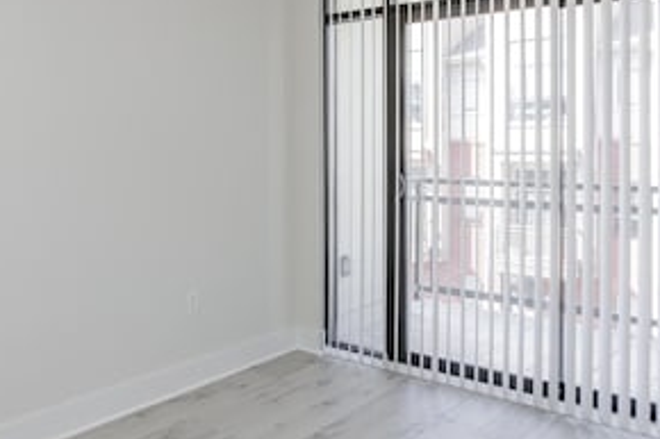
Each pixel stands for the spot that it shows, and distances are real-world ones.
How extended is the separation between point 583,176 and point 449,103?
33.4 inches

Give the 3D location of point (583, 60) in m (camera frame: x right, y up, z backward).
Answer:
(1.27, 0.81, -3.38)

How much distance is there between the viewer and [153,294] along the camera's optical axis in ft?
12.3

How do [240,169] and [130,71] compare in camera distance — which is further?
[240,169]

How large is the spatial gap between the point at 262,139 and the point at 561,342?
6.94 ft

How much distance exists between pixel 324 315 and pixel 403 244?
2.53 ft

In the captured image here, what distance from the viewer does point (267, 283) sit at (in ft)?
14.7

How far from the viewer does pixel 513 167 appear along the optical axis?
367cm

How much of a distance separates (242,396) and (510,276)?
5.29 feet

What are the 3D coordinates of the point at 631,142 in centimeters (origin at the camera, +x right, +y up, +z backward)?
(143, 38, -327)

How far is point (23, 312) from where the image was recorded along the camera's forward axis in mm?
3120

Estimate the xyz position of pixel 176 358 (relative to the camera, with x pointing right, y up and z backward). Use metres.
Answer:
(-0.88, -0.77, -3.90)

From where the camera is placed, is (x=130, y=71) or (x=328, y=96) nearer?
(x=130, y=71)

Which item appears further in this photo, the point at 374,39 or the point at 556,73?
the point at 374,39

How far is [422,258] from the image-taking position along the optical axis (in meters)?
4.11

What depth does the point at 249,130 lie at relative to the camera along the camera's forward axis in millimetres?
4253

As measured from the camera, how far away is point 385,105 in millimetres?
4129

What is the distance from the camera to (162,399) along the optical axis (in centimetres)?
379

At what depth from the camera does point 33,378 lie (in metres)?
3.19

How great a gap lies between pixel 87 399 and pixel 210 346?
2.81 feet

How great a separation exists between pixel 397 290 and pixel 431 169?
784 millimetres
